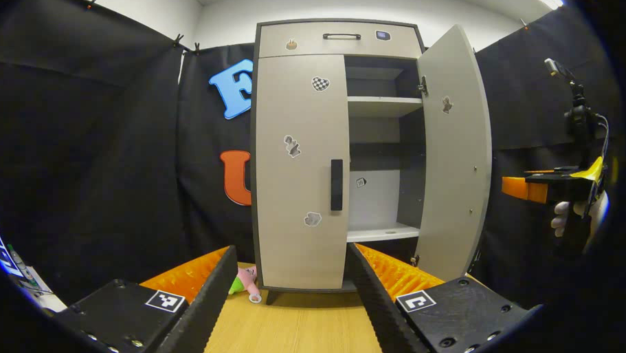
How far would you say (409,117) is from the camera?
72.1 centimetres

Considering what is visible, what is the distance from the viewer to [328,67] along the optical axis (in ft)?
1.841

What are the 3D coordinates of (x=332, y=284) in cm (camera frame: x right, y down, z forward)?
(7.1, 40.9, 65.1)

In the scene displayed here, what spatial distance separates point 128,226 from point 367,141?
1166 mm

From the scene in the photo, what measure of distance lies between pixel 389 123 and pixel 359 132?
13.9cm

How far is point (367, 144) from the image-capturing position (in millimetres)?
857

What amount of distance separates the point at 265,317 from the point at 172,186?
34.51 inches

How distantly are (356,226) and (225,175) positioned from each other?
0.714 meters

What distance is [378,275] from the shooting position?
0.378 feet

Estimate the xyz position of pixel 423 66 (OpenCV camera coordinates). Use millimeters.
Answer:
(342, -360, 522)

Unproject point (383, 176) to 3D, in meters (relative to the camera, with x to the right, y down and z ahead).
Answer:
(0.289, 0.004, 0.877)

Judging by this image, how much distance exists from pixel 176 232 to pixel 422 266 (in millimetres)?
1183

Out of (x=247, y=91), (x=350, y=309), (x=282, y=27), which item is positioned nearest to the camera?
(x=282, y=27)

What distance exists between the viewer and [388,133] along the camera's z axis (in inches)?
33.49

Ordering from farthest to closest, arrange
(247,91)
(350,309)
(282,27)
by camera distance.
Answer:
(247,91) → (350,309) → (282,27)

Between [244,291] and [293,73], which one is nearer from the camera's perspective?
[293,73]

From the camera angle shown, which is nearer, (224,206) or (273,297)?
(273,297)

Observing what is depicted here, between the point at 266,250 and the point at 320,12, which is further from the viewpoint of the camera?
the point at 320,12

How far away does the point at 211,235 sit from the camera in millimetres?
1133

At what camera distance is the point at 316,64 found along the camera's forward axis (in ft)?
1.837

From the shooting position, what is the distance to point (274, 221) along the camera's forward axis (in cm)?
61.9

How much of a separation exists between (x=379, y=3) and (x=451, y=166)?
1.636 meters

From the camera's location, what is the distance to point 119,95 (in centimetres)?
63.6
